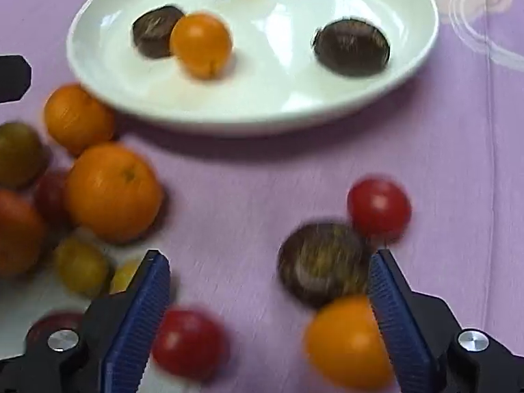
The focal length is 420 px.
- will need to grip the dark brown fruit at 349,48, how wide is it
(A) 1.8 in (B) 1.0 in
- A
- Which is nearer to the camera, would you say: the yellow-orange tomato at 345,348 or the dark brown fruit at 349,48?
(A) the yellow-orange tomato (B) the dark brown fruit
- A
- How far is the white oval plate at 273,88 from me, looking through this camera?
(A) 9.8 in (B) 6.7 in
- A
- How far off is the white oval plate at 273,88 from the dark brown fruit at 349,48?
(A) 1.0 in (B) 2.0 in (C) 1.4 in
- B
